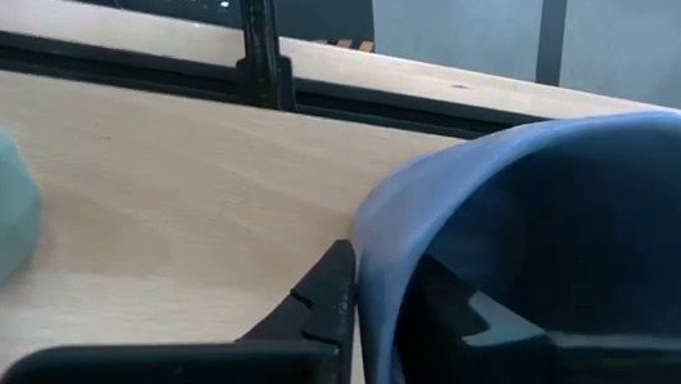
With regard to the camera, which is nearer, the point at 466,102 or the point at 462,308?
the point at 462,308

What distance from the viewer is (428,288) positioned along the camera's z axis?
0.078 meters

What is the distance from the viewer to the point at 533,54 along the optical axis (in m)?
1.211

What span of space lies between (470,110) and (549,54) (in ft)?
3.945

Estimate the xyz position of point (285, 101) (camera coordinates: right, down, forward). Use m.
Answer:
(-0.025, -0.040, 0.185)

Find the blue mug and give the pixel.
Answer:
(559, 263)

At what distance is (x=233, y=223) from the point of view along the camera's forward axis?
164 millimetres

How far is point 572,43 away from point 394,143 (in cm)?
130.7

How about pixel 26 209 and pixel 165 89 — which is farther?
pixel 165 89

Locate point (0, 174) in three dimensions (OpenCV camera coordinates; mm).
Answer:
(-110, -6, 132)

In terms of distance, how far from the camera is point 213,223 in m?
0.162

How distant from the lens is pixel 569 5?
122.1 centimetres

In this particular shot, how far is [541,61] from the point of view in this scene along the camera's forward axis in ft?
3.975

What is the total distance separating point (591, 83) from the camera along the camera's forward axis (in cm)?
123.4

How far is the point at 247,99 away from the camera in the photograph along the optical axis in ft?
0.606

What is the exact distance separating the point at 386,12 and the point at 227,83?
1079mm

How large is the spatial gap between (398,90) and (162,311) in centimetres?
14.1

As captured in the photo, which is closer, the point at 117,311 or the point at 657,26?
the point at 117,311
